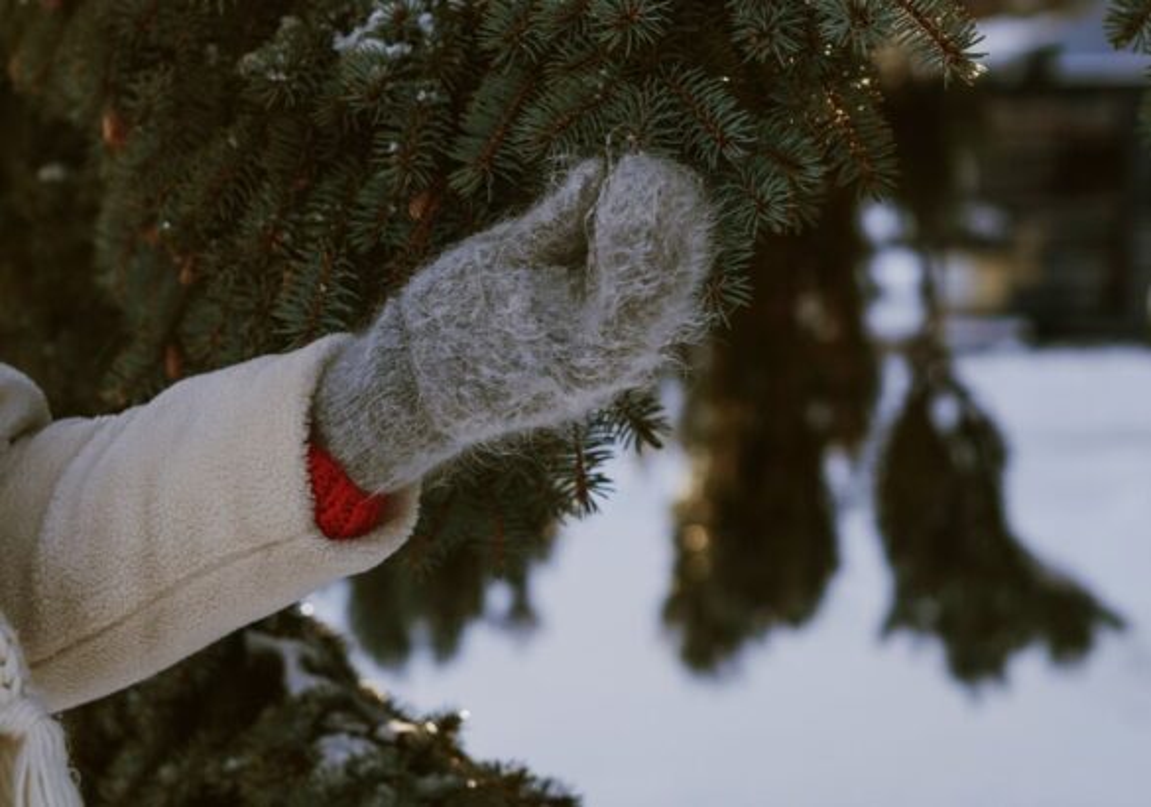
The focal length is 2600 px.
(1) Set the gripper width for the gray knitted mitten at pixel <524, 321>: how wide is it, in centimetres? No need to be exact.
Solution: Around 10 cm, I'd say.
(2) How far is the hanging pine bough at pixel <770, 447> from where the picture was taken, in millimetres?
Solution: Close to 3027 mm.
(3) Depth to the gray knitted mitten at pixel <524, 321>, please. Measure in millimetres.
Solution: It's 1281 mm away.
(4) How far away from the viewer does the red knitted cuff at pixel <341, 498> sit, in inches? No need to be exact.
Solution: Close to 54 in.
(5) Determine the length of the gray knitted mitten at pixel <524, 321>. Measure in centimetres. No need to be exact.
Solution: 22 cm.
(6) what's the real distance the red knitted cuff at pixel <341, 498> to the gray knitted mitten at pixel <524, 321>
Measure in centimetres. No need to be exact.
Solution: About 17 cm apart.
